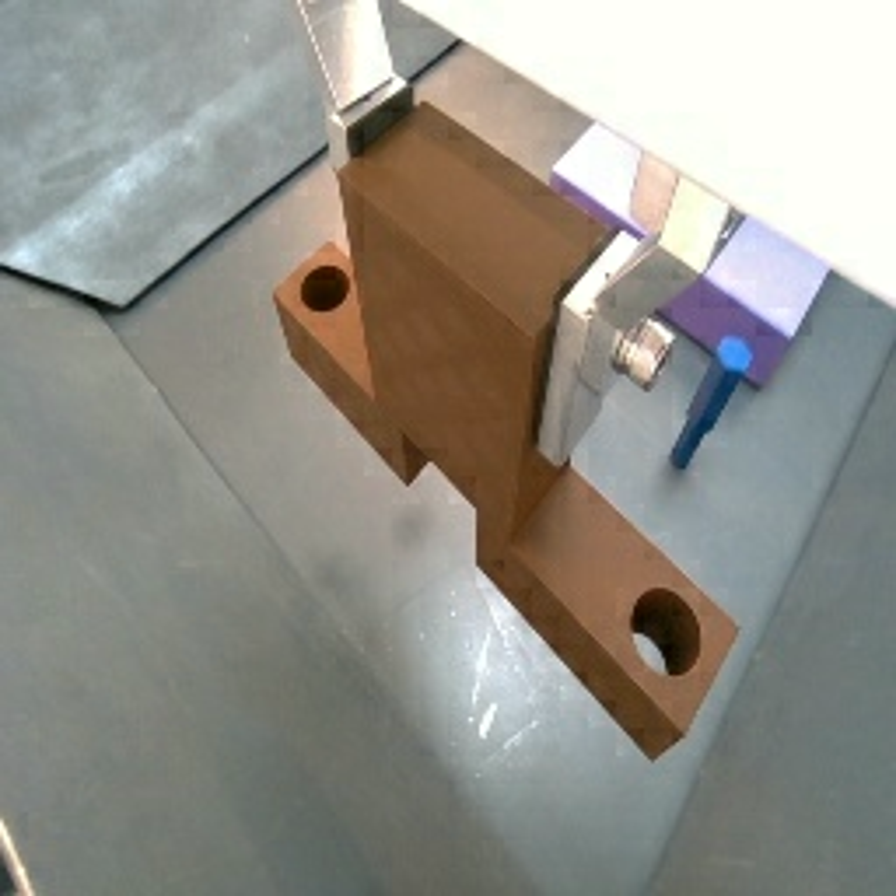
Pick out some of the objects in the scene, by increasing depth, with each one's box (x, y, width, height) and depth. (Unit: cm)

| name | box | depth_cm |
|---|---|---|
| dark gray mat | [0, 273, 532, 623] | 24.2 |
| dark gray mat | [651, 357, 245, 539] | 30.0 |
| blue bolt | [668, 336, 84, 133] | 35.4 |
| purple block | [550, 126, 280, 259] | 44.2 |
| dark gray mat | [0, 0, 452, 304] | 50.7 |

